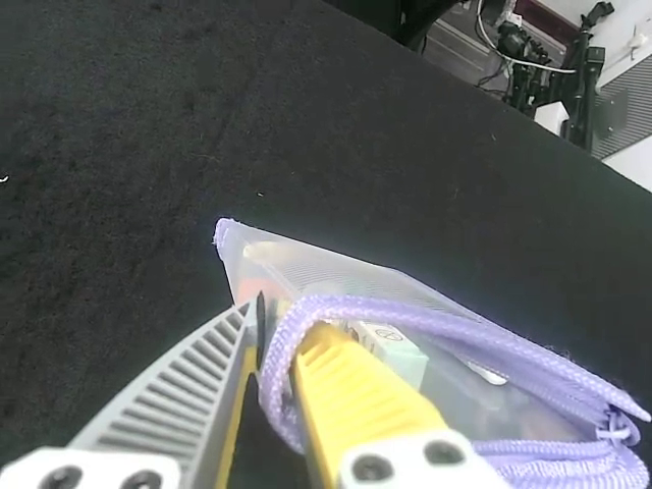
> Distance of pixel [122, 120] from the lens?
around 0.29 m
> Distance of pixel [280, 159] from the lens?
around 0.32 m
> Distance of pixel [39, 174] from the lens?
around 0.27 m
> Distance of pixel [633, 154] from the lens?
around 0.65 m
> Distance of pixel [321, 79] from the lens?
around 0.34 m
> Distance of pixel [389, 176] from the lens?
around 0.34 m
> Pixel [633, 154] from pixel [321, 79], distance?
around 0.54 m
> How far does pixel [609, 201] lie from the point of view of this shot?
around 0.39 m
